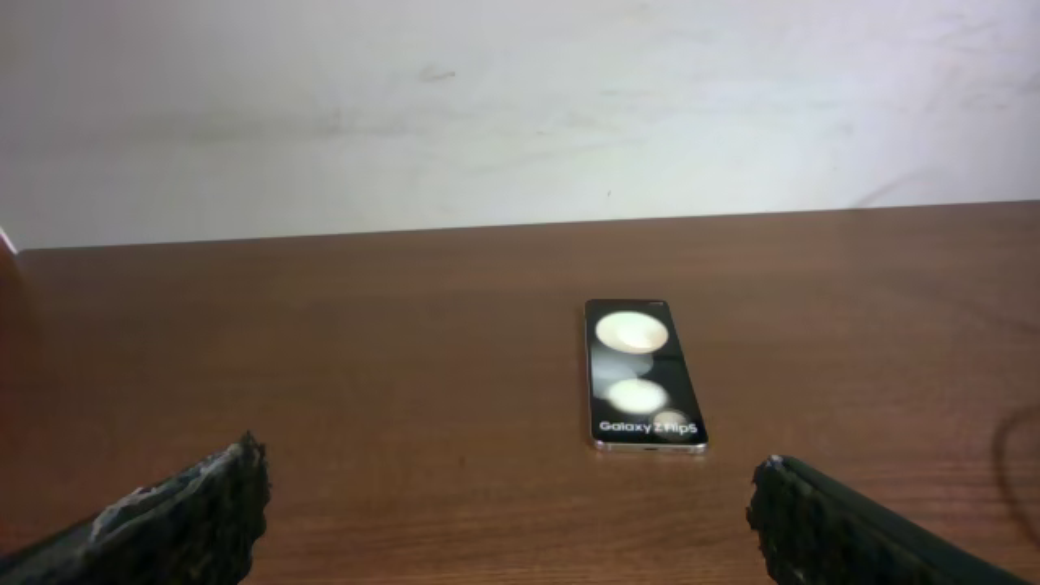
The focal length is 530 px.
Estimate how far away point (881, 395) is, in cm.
35.5
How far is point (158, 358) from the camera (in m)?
0.42
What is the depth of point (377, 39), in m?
0.52
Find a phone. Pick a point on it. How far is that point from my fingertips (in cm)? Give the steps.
Where the fingertips would meet: pixel (515, 480), depth ≈ 9.5 cm
Phone: pixel (644, 411), depth ≈ 34.3 cm
Forward = object depth - fingertip depth = 34.3 - 9.5 = 24.8 cm
Right of the fingertips ≈ 8.1 cm
Down from the fingertips ≈ 4.3 cm
Straight-line distance = sqrt(forward^2 + right^2 + down^2) = sqrt(24.8^2 + 8.1^2 + 4.3^2) = 26.4 cm
